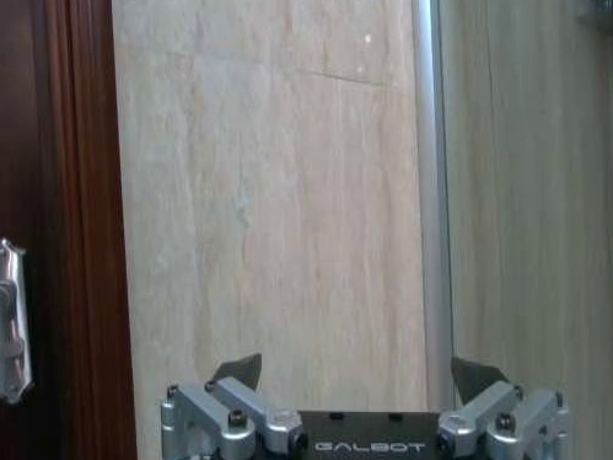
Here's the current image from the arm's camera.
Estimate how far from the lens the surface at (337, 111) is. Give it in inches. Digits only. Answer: 25.3
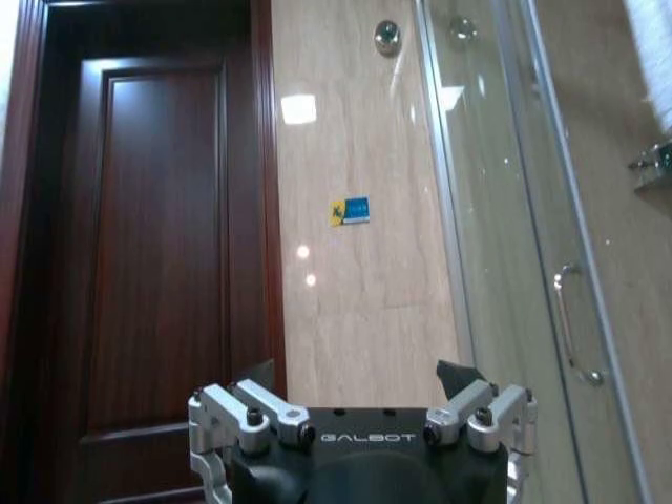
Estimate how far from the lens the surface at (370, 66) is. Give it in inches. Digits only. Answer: 47.1
